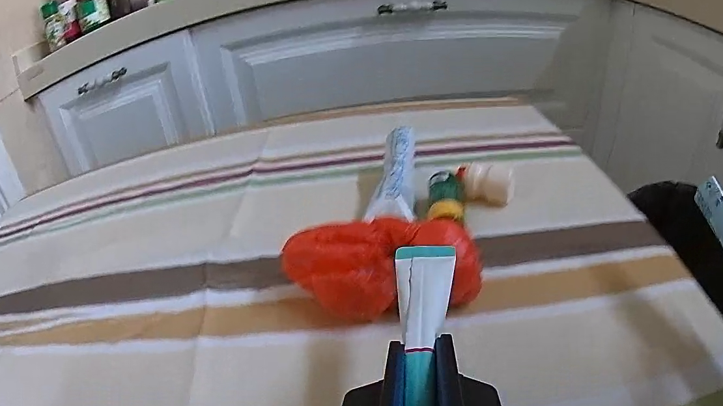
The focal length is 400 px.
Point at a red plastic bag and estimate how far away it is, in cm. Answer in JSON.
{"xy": [342, 261], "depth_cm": 18.8}
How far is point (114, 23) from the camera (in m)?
0.458
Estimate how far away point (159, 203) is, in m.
0.306
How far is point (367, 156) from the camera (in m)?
0.337
